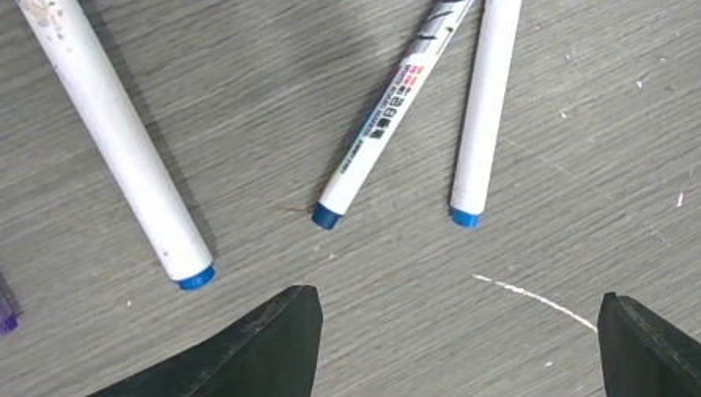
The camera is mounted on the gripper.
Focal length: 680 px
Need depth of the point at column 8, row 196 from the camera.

9.3 in from the camera.

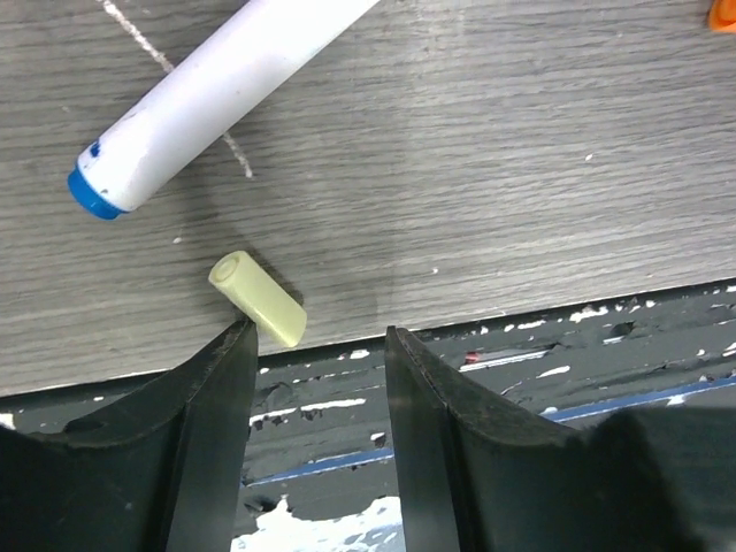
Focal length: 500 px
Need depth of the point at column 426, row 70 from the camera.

4.6 in from the camera.

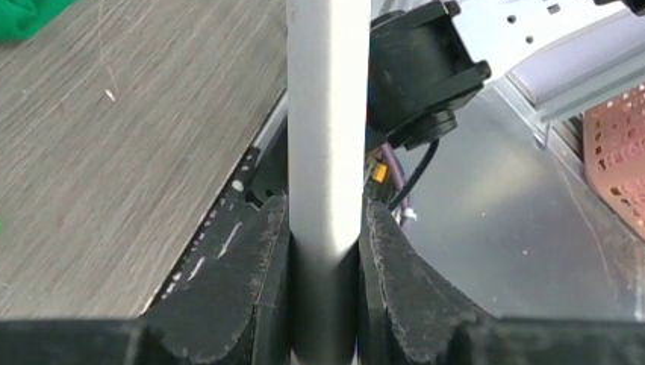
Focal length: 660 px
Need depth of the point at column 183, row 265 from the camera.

16.1 in from the camera.

